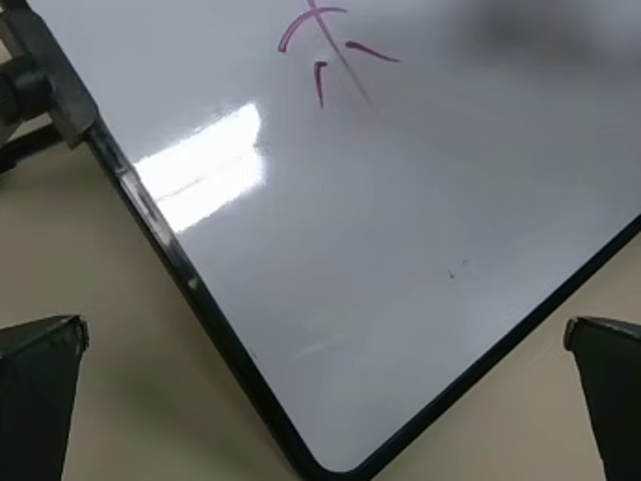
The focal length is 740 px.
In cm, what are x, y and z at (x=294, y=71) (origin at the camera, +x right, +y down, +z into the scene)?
(-0.7, -4.4, 19.6)

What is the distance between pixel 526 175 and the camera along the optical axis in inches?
8.98

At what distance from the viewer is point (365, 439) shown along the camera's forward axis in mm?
182

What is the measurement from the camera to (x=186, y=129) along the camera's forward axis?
17.7 centimetres

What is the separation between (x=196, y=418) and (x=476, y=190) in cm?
10.4

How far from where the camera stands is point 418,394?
0.628 feet

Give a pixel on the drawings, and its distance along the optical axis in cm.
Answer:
[326,38], 20.3 cm

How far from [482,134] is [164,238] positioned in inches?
4.08

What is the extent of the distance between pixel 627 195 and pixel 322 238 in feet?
0.383

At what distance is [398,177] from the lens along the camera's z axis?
0.205 m

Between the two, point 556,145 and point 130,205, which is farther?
point 556,145

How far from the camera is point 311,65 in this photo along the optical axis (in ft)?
0.652

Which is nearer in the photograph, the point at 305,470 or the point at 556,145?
the point at 305,470

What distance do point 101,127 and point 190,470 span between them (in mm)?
92

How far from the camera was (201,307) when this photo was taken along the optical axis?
172 millimetres

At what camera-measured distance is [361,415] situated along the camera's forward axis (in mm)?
183

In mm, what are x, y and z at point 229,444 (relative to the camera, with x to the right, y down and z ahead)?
(-25, 56, 197)
